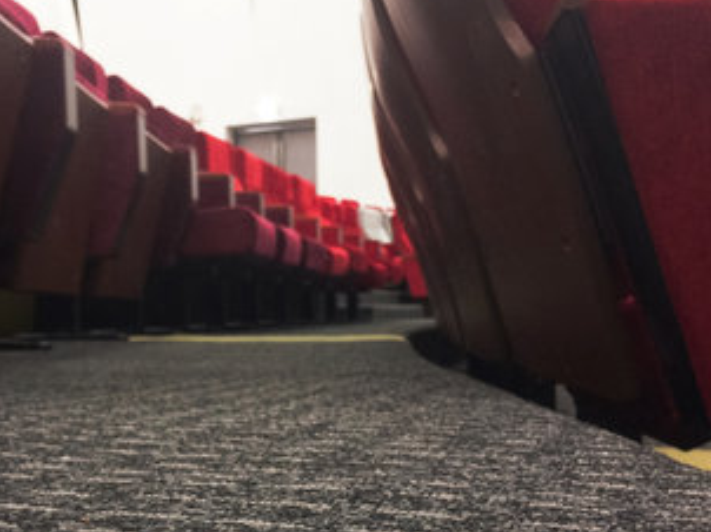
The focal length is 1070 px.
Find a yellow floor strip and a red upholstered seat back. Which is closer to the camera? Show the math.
Yellow floor strip: at (267, 340), depth ≈ 392.1 cm
Red upholstered seat back: at (1, 1), depth ≈ 284.3 cm
Comparison: 284.3 < 392.1
Closer to the camera: red upholstered seat back
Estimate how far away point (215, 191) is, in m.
4.56
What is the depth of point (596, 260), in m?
1.54
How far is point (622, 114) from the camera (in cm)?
142.4
